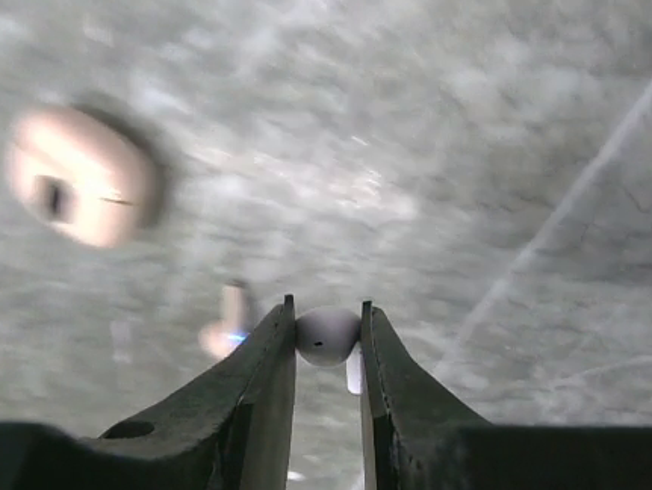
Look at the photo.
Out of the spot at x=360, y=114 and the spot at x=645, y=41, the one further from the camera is the spot at x=360, y=114.
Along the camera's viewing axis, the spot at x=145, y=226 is 9.4 inches out.
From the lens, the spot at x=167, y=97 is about 8.5 inches away.
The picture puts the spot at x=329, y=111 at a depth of 7.7 inches.
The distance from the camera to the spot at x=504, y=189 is 7.3 inches.
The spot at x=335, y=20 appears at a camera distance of 7.3 inches.
